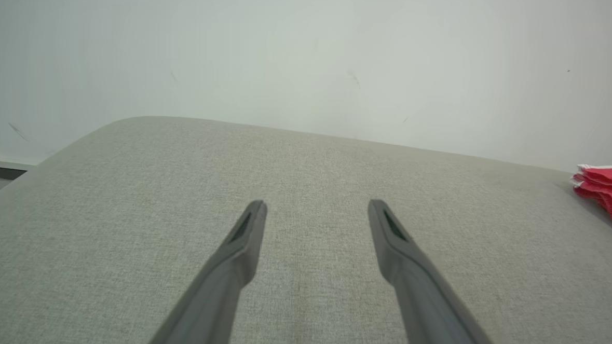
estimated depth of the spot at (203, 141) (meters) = 0.366
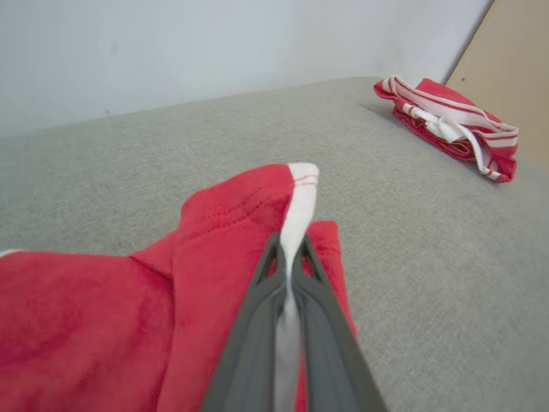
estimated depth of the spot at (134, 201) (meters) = 0.186
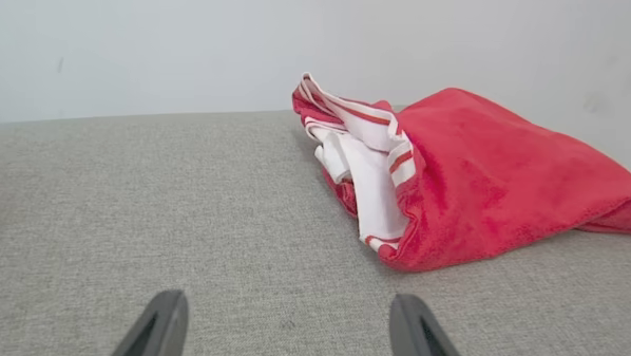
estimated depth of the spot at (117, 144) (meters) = 0.361
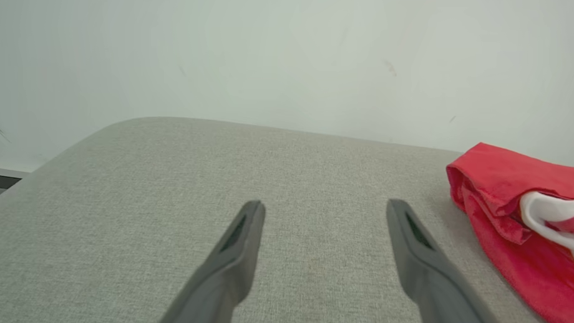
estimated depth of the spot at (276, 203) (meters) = 0.287
